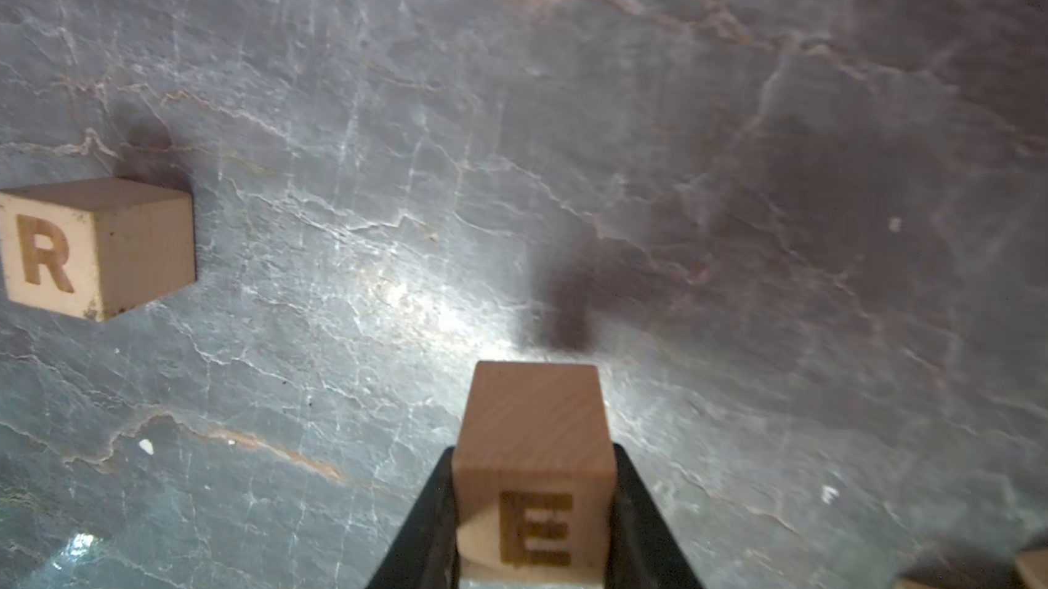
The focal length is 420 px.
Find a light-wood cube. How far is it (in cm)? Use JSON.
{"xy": [95, 240], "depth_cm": 11.4}
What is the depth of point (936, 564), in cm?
13.3
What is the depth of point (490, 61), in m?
0.117
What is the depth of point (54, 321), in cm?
16.0
